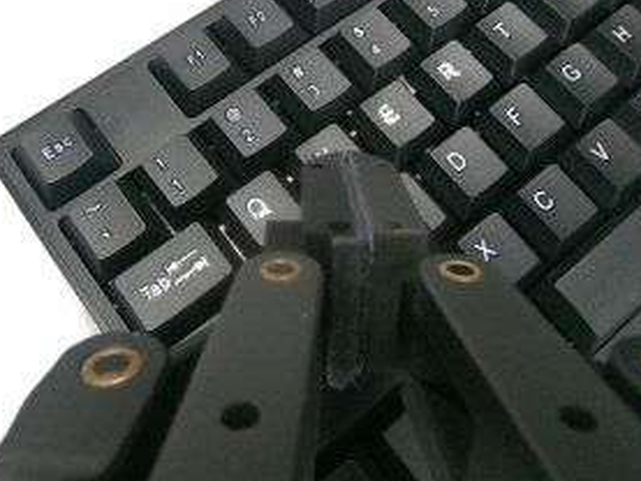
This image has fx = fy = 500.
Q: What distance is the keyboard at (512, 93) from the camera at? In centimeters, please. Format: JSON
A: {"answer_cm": 11.8}
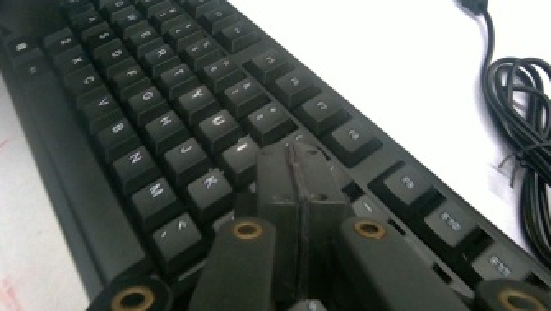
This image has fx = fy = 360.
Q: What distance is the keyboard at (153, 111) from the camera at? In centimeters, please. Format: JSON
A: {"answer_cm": 15.7}
